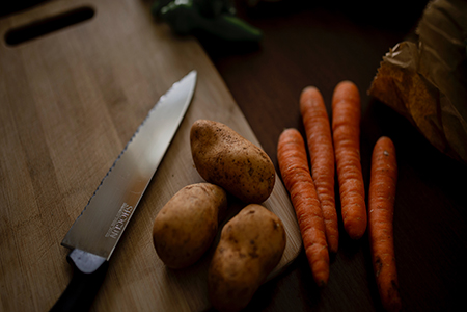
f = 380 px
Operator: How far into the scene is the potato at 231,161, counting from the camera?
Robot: 30.2 centimeters.
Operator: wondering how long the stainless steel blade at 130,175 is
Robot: 18.7 centimeters.
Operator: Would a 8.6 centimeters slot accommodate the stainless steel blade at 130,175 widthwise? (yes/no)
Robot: Yes.
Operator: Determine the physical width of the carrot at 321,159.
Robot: 2.3 centimeters.
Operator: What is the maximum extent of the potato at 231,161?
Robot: 8.3 centimeters.
